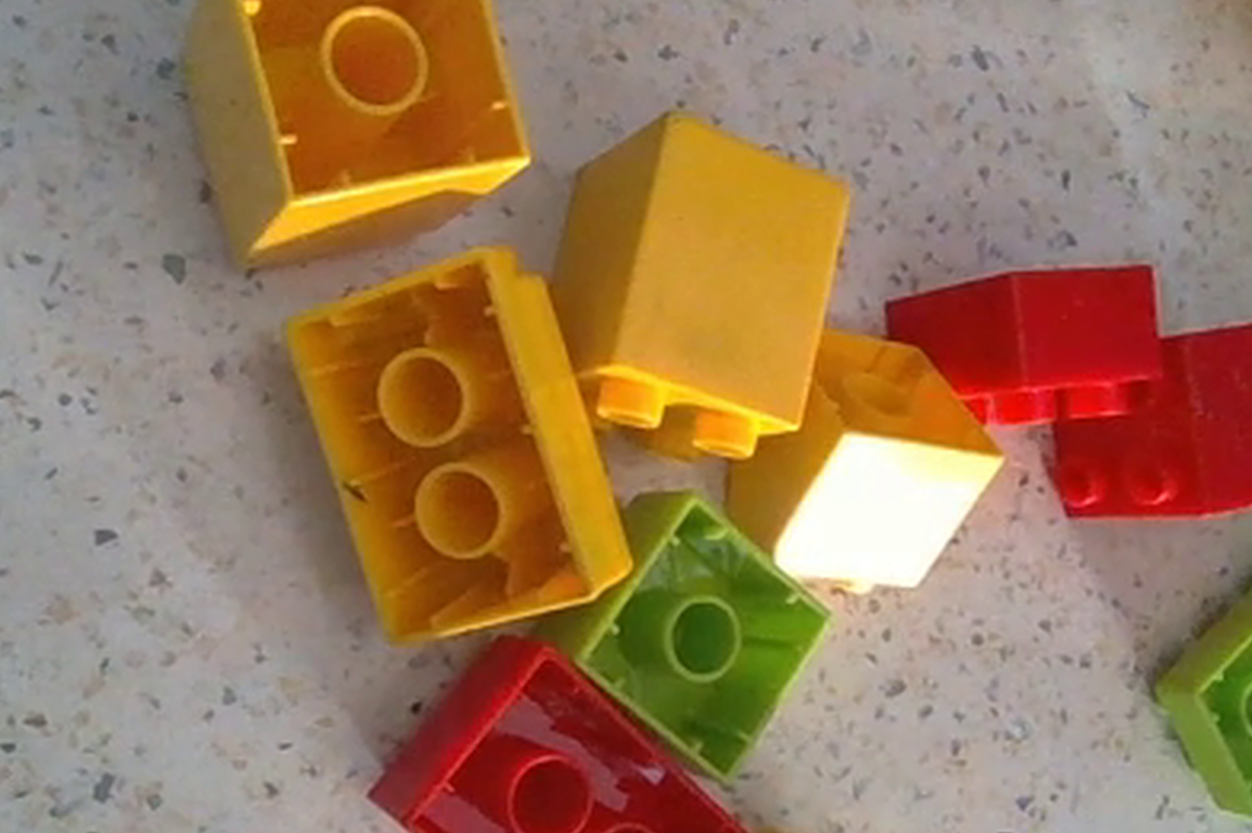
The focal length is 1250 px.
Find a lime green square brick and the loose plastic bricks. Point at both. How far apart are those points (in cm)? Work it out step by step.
Lime green square brick: at (691, 630), depth ~ 18.9 cm
Loose plastic bricks: at (582, 537), depth ~ 16.2 cm
Gap in the image plane ~ 2.3 cm
Depth gap = 18.9 - 16.2 = 2.7 cm
Straight-line distance = sqrt(gap in the image plane**2 + depth gap**2) = sqrt(2.3**2 + 2.7**2) = 3.5 cm
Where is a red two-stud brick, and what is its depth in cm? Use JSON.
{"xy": [563, 818], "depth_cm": 17.6}
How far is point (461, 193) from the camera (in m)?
0.161
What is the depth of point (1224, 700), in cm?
23.9
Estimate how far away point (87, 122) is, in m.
0.175
